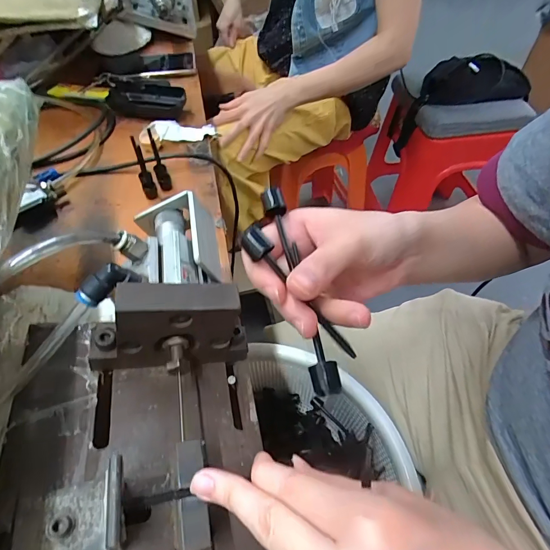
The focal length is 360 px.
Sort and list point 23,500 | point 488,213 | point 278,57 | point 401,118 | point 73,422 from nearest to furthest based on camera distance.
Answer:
1. point 23,500
2. point 73,422
3. point 488,213
4. point 278,57
5. point 401,118

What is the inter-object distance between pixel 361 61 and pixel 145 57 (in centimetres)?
40.5

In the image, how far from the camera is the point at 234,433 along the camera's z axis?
0.240m

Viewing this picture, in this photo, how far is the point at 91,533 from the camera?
0.184 meters

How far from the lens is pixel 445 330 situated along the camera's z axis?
443 mm

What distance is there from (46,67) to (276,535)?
2.281 ft

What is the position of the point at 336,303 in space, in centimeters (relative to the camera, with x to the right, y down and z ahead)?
(3.3, 1.5, 19.4)

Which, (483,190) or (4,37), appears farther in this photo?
(4,37)

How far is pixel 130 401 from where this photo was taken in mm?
234

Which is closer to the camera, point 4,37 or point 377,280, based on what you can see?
point 377,280

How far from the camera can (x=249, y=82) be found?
994 mm

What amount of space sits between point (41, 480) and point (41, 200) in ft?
0.975

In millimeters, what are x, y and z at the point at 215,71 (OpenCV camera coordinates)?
(-172, -588, 1054)

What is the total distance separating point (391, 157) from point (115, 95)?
1013 mm

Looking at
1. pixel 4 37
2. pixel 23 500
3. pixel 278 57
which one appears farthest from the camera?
pixel 278 57

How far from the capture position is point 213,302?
0.707 feet

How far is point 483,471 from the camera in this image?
35.2cm

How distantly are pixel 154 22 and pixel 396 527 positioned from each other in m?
0.834

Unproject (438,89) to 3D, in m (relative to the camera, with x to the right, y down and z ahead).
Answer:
(0.414, -0.470, 0.925)

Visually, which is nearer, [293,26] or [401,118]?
[293,26]

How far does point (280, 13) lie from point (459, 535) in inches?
38.80

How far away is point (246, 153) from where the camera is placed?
26.53 inches

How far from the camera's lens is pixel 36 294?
283mm
